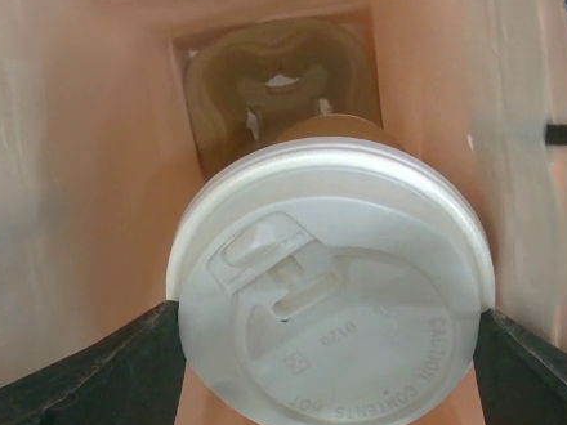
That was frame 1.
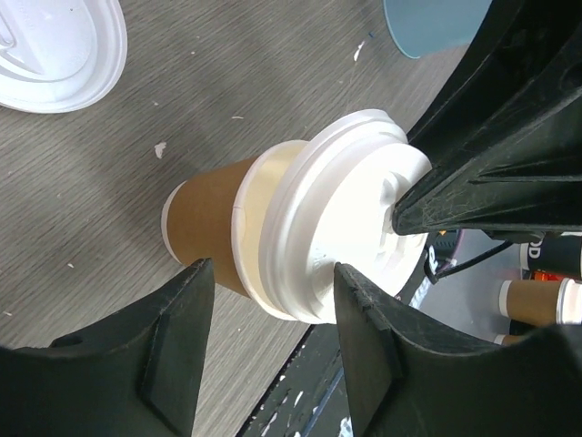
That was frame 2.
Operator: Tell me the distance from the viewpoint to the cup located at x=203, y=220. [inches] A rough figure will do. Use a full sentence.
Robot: Relative to the camera, the cup located at x=203, y=220 sits at a depth of 7 in.
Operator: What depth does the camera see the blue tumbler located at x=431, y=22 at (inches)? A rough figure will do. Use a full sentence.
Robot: Along the camera's viewing axis, the blue tumbler located at x=431, y=22 is 15 in out.
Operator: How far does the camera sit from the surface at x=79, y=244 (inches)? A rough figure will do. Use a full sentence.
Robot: The z-distance from the camera to the surface at x=79, y=244 is 8 in.
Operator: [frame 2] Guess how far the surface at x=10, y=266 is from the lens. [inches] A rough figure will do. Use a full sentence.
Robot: In camera coordinates, the surface at x=10, y=266 has a depth of 7 in.
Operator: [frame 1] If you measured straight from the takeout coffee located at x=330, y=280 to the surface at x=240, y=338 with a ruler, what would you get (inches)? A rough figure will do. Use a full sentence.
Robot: The takeout coffee located at x=330, y=280 and the surface at x=240, y=338 are 1 in apart.
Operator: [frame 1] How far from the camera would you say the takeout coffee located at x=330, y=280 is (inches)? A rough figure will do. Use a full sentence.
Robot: The camera depth at the takeout coffee located at x=330, y=280 is 5 in.
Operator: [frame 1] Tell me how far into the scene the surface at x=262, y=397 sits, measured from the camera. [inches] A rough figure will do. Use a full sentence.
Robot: As far as I can tell, the surface at x=262, y=397 is 6 in from the camera.
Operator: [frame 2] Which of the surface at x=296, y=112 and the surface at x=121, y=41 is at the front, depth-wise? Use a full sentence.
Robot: Between the surface at x=121, y=41 and the surface at x=296, y=112, the nearer to the camera turns out to be the surface at x=121, y=41.
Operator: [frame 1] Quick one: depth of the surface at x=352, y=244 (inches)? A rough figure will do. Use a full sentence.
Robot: The range from the camera to the surface at x=352, y=244 is 5 in.
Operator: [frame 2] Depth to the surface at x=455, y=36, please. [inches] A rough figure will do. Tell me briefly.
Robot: The depth of the surface at x=455, y=36 is 16 in.
